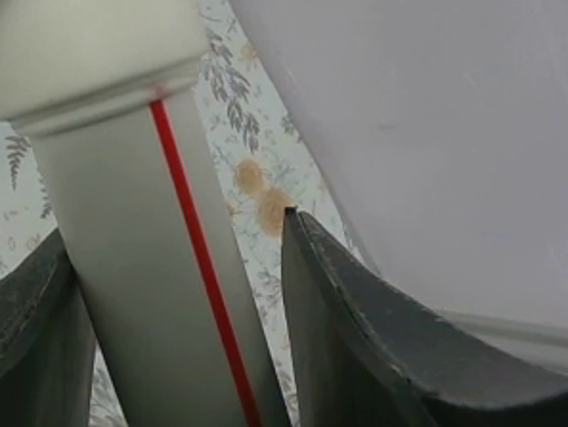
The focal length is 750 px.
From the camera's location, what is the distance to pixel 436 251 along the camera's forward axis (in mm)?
675

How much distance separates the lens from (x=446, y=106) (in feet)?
1.837

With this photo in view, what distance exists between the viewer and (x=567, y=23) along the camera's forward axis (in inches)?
18.18

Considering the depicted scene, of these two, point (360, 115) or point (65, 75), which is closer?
point (65, 75)

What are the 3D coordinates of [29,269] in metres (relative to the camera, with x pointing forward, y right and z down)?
(0.110, -0.038, 0.008)

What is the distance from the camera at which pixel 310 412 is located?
0.372 ft

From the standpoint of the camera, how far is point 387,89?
1.910 ft

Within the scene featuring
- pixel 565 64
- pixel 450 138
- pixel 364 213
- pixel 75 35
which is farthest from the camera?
pixel 364 213

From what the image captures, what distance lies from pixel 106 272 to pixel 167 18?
0.039 meters

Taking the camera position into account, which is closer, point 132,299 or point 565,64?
point 132,299

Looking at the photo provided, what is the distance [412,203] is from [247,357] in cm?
54.6

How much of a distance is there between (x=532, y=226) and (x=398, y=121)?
0.127 meters

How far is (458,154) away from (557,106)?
0.318ft

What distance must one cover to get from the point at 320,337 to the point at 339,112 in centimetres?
53.7

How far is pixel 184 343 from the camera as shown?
0.372ft

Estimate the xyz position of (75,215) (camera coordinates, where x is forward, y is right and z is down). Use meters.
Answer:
(0.107, -0.030, 0.000)

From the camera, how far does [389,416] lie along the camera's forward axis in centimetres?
7.0

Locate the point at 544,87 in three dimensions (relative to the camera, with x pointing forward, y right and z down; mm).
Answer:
(500, 168, -83)

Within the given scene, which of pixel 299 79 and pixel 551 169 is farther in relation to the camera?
pixel 299 79

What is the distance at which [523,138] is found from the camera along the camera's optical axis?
53.9 centimetres

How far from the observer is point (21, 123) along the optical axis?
10.0 cm

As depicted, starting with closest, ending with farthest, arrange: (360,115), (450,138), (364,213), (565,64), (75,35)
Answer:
(75,35), (565,64), (450,138), (360,115), (364,213)

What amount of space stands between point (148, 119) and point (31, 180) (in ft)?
1.377
